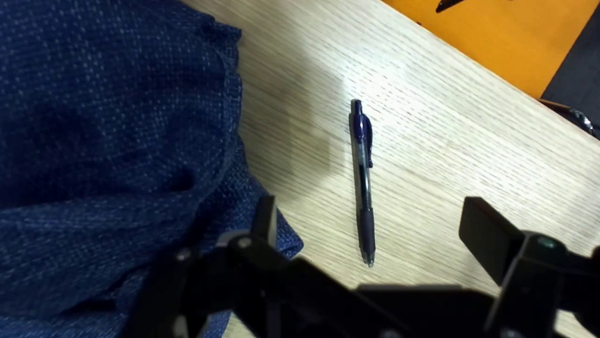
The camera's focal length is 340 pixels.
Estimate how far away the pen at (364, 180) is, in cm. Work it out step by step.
True size ≈ 14.6 cm
Endpoints: (358, 100), (371, 267)
Size in pixels = √((371 - 358)² + (267 - 100)²) = 168 px
Distance from the camera = focal length × true size / size in pixels = 340 × 14.6 / 168 = 29.5 cm
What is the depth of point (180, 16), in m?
0.219
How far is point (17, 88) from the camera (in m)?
0.165
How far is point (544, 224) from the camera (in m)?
0.321
